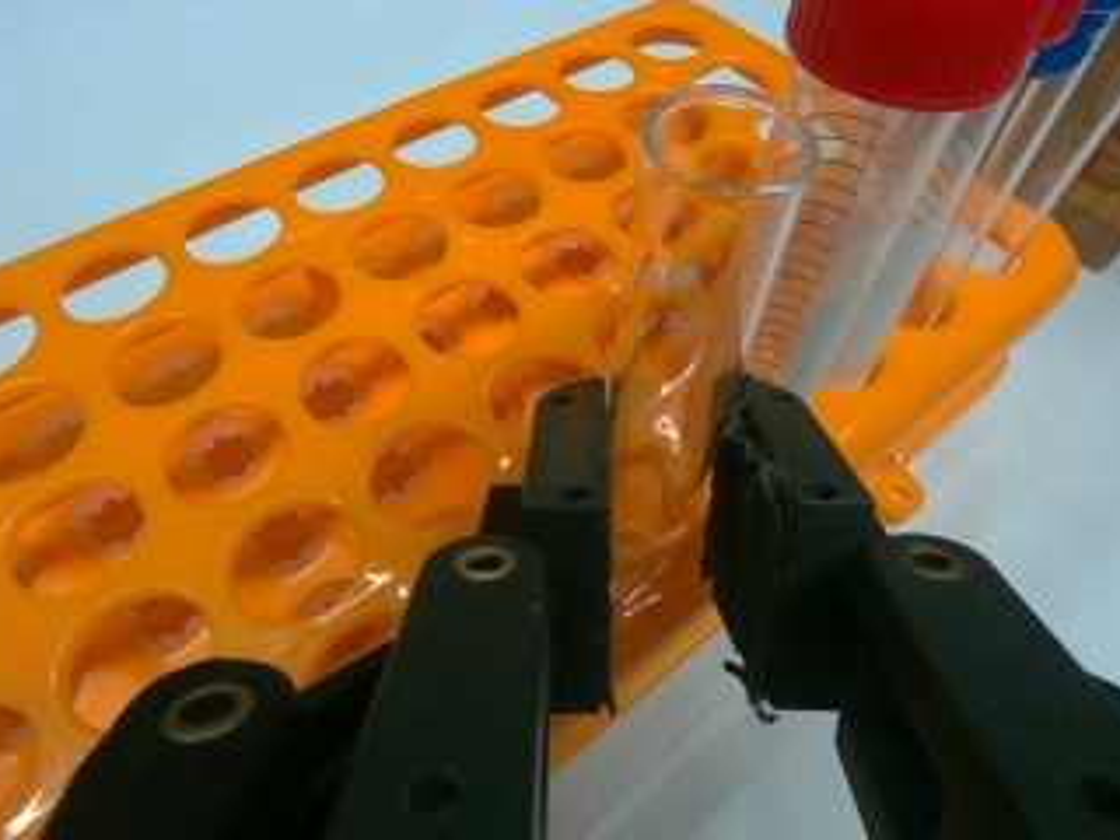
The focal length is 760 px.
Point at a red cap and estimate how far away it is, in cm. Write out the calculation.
Location: (915, 54)
Endpoints: (796, 56), (1027, 56)
Size in the image = 1027 − 796 = 231 px
True size ≈ 1.8 cm
Distance from the camera = focal length × true size / size in the image = 760 × 1.8 / 231 = 5.9 cm
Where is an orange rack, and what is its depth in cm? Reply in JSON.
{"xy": [197, 425], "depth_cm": 12.1}
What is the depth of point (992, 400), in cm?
18.8
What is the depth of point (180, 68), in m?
0.251
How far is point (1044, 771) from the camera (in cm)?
4.8
